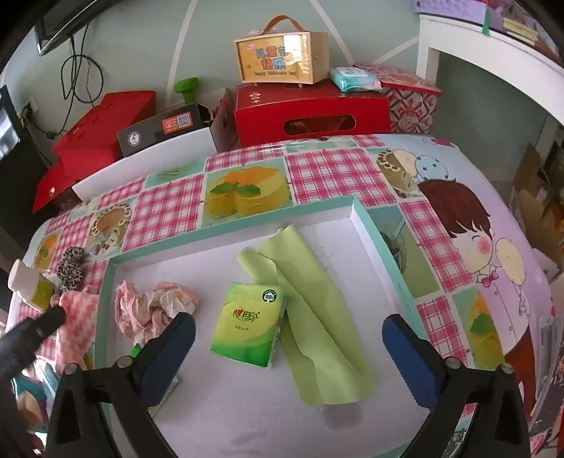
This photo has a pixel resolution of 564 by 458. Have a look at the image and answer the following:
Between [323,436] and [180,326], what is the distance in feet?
0.446

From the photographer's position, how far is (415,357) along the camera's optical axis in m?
0.064

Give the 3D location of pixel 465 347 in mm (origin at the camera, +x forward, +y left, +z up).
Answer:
(130, -166, -103)

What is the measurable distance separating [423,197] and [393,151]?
10.7 cm

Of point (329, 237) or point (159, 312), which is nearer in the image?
point (159, 312)

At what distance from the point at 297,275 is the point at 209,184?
19.1 centimetres

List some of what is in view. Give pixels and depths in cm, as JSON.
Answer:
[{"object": "yellow carry case", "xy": [283, 60], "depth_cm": 40.3}, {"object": "black box", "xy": [162, 128], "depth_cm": 35.6}, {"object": "green cloth", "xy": [312, 312], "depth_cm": 16.5}, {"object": "green tissue pack", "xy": [248, 325], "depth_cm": 15.2}, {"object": "crumpled pink cloth", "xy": [151, 304], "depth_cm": 16.7}, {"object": "tray", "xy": [246, 410], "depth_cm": 13.0}]

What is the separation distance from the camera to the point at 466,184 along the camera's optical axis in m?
0.250

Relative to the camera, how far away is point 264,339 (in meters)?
0.145

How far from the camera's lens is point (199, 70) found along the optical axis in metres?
0.500

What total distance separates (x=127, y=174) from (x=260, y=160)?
30.2 centimetres

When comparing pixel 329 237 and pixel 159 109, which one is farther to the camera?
pixel 159 109

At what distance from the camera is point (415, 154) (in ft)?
0.997

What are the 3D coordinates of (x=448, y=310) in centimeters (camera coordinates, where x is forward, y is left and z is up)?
(15.7, -15.6, -7.3)

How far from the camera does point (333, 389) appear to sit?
0.125 metres

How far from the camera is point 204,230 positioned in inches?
8.55

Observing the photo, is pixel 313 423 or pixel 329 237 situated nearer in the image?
pixel 313 423

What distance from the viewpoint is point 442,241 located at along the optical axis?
0.676 ft
